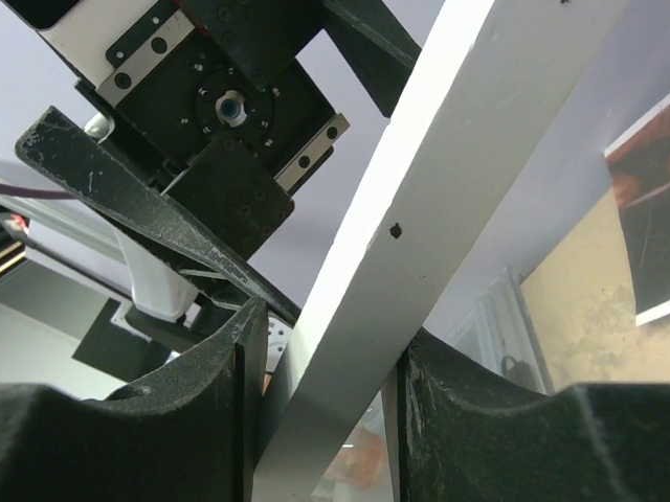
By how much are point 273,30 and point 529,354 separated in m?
0.527

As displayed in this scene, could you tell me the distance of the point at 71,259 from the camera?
3.586ft

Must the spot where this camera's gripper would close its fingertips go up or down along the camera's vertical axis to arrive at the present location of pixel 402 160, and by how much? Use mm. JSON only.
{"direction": "up", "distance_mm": 33}

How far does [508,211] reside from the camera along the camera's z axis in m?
0.686

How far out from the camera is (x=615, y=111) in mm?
593

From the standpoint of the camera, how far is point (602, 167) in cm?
61.3

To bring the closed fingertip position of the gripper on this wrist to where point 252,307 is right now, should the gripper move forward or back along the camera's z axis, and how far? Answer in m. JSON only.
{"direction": "back", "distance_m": 0.022}

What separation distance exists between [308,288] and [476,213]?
2.436 ft

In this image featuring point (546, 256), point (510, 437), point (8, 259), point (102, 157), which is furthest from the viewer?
point (8, 259)

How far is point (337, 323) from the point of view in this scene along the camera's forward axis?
90 mm

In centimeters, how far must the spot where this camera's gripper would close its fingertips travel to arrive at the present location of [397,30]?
10.0

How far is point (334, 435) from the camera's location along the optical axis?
10.6 cm

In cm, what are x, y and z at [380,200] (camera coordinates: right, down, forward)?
(0.8, -0.9, 8.0)

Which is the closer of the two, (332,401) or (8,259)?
(332,401)

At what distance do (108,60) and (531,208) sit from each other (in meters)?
0.628

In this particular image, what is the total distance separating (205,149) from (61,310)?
3767mm

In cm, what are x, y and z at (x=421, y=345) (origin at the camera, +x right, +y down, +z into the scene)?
(1.9, 2.1, 9.9)

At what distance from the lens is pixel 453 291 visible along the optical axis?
30.48 inches

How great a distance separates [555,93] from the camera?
0.071 metres

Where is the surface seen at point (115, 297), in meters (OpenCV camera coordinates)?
(-0.552, 0.117, 1.130)

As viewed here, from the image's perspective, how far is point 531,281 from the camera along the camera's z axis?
65.9 cm

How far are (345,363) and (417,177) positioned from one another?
0.042 metres

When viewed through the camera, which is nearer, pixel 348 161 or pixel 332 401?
pixel 332 401

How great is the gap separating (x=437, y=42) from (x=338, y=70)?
58.4 cm

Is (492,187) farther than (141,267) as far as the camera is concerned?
No

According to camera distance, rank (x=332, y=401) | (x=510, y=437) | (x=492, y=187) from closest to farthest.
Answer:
(x=510, y=437)
(x=492, y=187)
(x=332, y=401)

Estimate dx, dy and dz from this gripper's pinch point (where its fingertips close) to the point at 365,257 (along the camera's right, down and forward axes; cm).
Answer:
(0.9, -1.7, -6.8)
